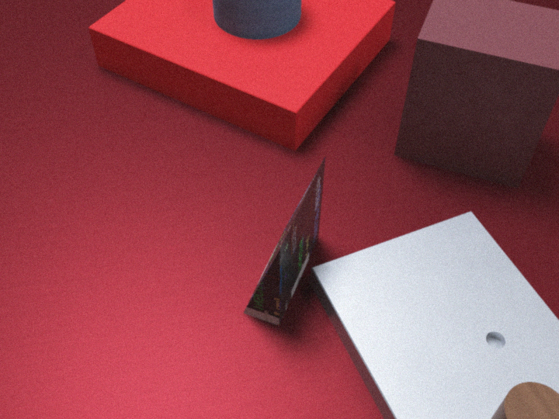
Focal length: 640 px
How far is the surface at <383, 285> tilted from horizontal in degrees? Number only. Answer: 0
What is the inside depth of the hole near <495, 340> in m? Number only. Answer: 0.005
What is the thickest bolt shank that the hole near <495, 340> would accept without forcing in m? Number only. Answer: 0.008
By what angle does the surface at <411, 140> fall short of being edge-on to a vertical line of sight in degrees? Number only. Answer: 0
